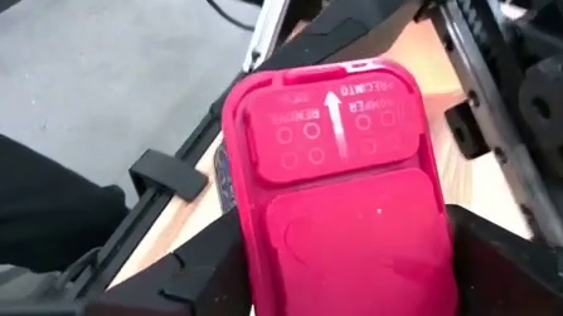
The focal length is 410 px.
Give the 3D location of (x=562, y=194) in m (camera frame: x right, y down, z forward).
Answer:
(0.088, 0.011, 0.121)

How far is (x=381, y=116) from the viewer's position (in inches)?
3.58

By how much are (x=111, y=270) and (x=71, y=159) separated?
41.68 inches

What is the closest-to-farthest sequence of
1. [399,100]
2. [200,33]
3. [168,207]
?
1. [399,100]
2. [168,207]
3. [200,33]

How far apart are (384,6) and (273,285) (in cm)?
8.5

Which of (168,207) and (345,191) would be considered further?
(168,207)

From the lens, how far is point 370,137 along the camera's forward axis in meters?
0.090

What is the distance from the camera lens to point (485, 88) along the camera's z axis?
0.125 metres

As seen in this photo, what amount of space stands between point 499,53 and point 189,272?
109mm

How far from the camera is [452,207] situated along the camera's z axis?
99 mm

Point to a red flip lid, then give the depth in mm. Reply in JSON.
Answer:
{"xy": [338, 236], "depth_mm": 84}

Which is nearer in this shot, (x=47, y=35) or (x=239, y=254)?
(x=239, y=254)

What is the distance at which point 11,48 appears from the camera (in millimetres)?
1509

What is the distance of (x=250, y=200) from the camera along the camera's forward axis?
0.281 feet

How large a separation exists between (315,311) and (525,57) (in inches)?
3.85

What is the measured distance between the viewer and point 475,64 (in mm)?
124

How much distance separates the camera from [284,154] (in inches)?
3.41

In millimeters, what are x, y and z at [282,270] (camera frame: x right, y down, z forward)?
(0, 22, 81)
